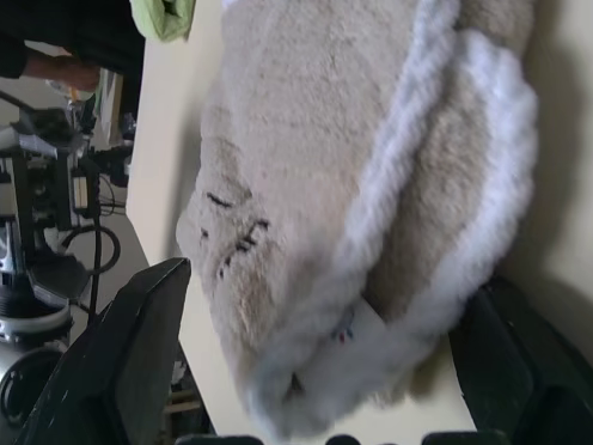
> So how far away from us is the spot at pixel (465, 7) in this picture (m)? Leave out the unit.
0.113
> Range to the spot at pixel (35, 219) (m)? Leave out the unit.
0.281
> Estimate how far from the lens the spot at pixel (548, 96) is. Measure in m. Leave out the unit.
0.115
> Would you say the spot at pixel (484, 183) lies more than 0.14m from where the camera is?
No.
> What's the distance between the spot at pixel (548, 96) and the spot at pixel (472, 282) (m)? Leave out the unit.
0.048
